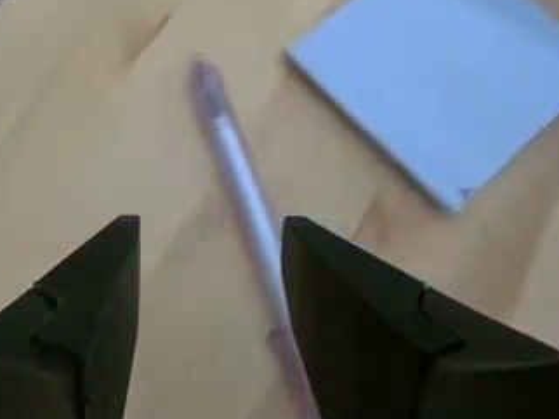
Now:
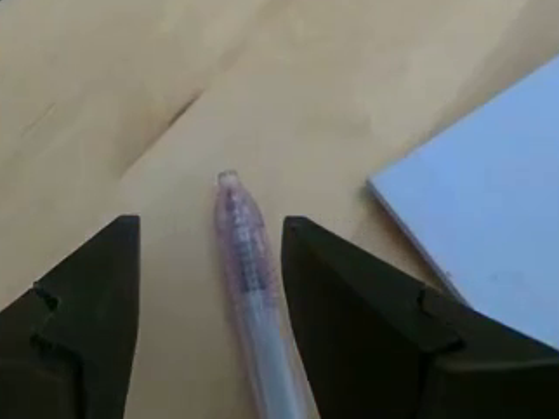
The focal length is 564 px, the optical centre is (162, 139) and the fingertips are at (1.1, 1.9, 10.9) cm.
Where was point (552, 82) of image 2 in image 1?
out of view
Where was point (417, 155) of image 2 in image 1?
[321, 29]
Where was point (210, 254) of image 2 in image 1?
[193, 114]
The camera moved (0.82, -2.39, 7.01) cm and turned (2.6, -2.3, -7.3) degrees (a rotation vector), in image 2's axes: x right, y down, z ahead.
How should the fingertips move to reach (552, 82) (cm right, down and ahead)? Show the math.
Same point in image 1: out of view, so can't triangulate
Depth ≈ 12.2 cm
Right of the camera ≈ 8.6 cm
Down from the camera ≈ -1.3 cm
From the fingertips = (right, down, depth) - fingertips = (8.6, -1.3, 12.2) - (1.1, 1.9, 10.9) = (7.5, -3.2, 1.3) cm
Between the fingers? no
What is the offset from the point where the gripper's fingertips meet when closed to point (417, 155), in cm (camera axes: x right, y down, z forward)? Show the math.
Same point in image 1: (321, 29)
Lens distortion: small
With the camera's turn undone = (321, 29) rotated by (-2.6, 2.3, 7.3) degrees = (356, 77)
Parallax in y = 77 - 155 = -78 px
Pixels from centre = 77 - 139 = -62 px
Depth = (focal length × move down - pixels from centre × move ahead) / parallax = (564 × (-2.39) - (-62) × 7.01) / (-78) = (-1347.96 - (-434.62)) / (-78) = -913.34 / (-78) = 11.7 cm
Right of the camera = (x - centre x) × depth / focal length = (417 - 162) × 11.7 / 564 = 5.3 cm
Down from the camera = (y - centre y) × depth / focal length = (155 - 139) × 11.7 / 564 = 0.3 cm
From the fingertips = (right, down, depth) - fingertips = (5.3, 0.3, 11.7) - (1.1, 1.9, 10.9) = (4.2, -1.6, 0.8) cm
Between the fingers? maybe
